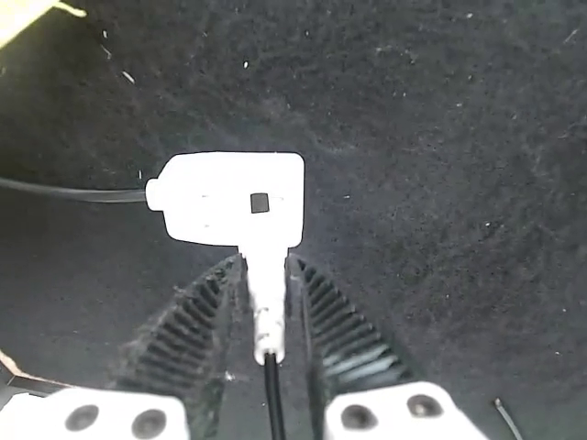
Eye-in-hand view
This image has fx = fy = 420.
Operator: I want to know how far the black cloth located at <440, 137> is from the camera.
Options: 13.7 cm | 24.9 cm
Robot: 13.7 cm
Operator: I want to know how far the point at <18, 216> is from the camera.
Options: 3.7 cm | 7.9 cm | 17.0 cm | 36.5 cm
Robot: 17.0 cm
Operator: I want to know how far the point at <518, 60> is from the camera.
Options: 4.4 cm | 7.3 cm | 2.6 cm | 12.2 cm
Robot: 12.2 cm
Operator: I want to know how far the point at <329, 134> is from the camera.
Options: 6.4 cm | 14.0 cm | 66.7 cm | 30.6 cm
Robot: 14.0 cm
